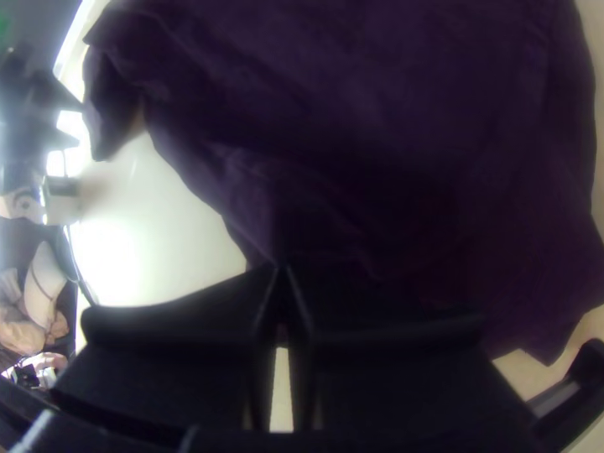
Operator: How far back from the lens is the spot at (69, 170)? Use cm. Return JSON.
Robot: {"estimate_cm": 39.3}
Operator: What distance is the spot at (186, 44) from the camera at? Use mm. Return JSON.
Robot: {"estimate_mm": 157}
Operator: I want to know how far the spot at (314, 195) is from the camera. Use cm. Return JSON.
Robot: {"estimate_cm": 13.3}
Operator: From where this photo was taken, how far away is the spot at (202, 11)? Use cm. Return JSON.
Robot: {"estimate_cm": 14.4}
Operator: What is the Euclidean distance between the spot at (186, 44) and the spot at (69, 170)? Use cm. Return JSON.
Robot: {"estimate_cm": 42.0}
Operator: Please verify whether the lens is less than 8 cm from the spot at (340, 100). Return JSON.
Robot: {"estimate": false}
